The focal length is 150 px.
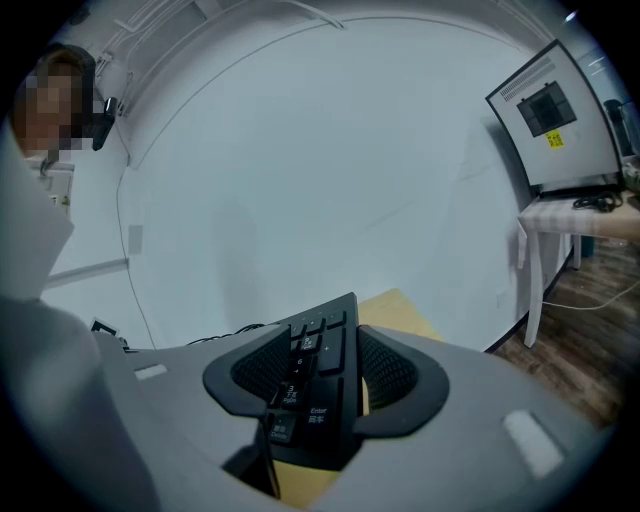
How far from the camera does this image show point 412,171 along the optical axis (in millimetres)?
312

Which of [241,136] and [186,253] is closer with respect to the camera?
[241,136]

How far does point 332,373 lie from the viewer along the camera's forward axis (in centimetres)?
8.5

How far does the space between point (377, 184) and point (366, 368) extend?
0.354 m

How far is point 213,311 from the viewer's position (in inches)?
19.10

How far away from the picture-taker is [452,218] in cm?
33.3

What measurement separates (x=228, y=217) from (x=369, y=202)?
0.383 meters

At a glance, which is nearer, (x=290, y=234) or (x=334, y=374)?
(x=334, y=374)

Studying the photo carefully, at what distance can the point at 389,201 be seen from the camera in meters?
0.332

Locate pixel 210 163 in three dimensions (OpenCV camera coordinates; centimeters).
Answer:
(-31.3, -25.5, 33.4)

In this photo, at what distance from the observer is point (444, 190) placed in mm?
316

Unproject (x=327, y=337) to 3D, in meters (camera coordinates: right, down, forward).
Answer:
(0.005, 0.067, 0.110)

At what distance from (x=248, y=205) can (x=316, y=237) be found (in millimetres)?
204

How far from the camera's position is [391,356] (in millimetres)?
64

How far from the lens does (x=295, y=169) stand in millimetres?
335

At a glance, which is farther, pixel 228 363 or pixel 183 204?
pixel 183 204

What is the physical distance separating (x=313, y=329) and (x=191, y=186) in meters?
0.535
